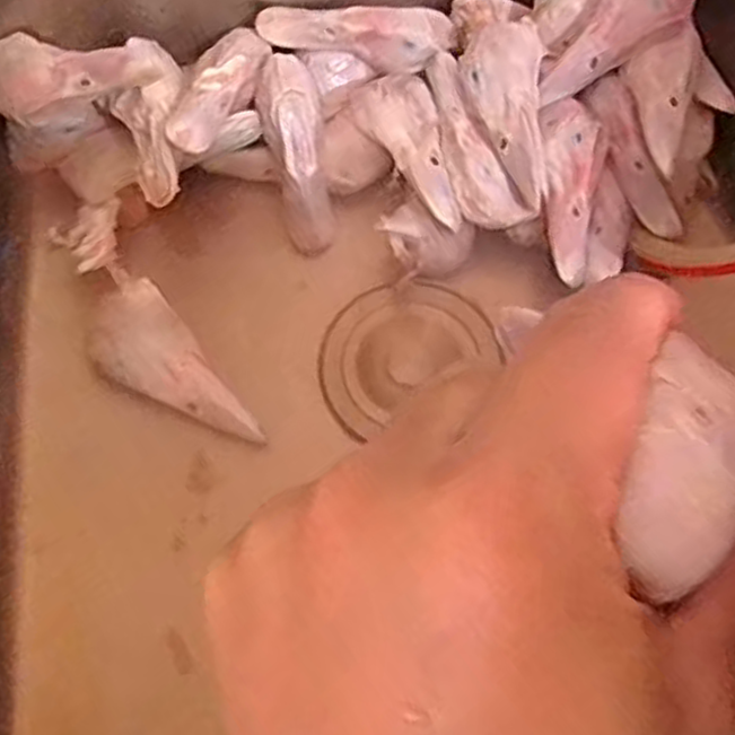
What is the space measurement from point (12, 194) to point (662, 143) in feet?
1.41

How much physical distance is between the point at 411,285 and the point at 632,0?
0.23 metres

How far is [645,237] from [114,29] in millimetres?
387

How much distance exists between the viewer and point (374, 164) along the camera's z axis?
55.7 cm

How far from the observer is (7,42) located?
1.745 feet

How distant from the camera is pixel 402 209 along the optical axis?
21.28 inches

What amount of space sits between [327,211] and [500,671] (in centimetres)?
46.0

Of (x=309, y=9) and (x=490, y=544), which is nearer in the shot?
(x=490, y=544)

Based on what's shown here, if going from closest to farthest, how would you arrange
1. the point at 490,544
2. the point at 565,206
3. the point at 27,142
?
the point at 490,544 < the point at 565,206 < the point at 27,142

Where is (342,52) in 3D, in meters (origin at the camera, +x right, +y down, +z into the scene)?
(-0.018, -0.218, 0.555)

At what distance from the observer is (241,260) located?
574mm

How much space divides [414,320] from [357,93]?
0.546 feet

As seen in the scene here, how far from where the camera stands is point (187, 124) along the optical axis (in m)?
0.49

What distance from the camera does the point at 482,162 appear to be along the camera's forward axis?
0.52 m

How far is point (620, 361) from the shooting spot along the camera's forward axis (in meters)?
0.15

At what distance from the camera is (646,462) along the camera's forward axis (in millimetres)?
146

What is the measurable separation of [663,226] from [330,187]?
0.22m

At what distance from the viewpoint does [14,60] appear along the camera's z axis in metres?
0.53

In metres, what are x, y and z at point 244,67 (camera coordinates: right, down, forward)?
(-0.081, -0.196, 0.527)

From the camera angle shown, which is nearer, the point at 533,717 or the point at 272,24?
the point at 533,717

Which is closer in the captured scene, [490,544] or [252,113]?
[490,544]

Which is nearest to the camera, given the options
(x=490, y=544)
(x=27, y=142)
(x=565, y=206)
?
(x=490, y=544)

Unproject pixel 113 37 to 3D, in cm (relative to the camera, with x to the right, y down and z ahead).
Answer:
(-17.9, -23.1, 56.6)
